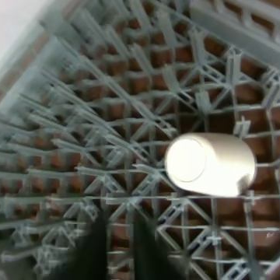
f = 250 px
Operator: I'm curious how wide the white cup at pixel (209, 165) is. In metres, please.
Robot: 0.06 metres
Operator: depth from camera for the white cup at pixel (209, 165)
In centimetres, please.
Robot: 23 centimetres
